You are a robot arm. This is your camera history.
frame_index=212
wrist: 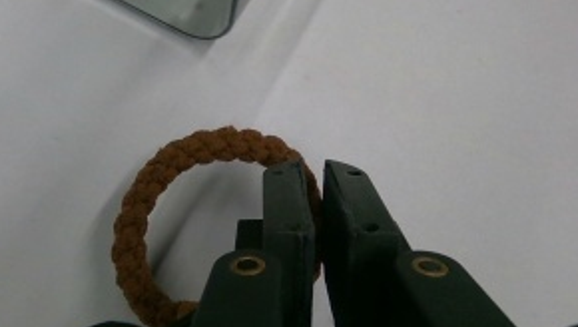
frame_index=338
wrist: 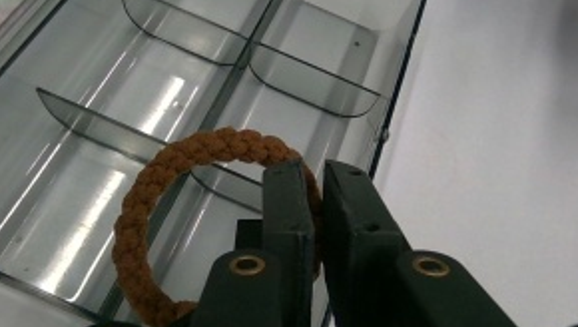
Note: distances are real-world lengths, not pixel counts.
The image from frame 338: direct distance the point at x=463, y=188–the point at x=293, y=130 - 3.3 inches.
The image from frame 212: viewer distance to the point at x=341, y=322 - 3.2 inches.
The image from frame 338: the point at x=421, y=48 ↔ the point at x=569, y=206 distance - 4.2 inches.
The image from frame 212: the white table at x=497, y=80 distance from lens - 6.6 inches.
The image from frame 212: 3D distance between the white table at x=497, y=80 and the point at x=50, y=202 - 6.3 inches.
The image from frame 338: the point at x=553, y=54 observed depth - 10.1 inches.
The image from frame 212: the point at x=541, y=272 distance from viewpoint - 5.7 inches.
